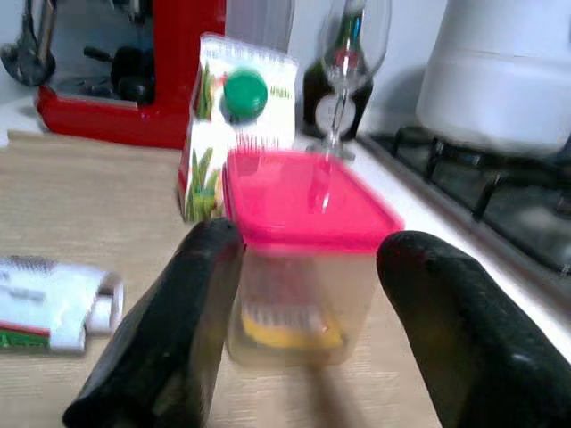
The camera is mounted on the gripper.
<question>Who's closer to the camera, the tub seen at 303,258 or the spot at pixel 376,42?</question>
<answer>The tub seen at 303,258</answer>
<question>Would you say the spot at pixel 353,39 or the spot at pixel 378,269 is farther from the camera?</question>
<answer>The spot at pixel 353,39</answer>
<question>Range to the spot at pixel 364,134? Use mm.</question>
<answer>Roughly 568 millimetres</answer>
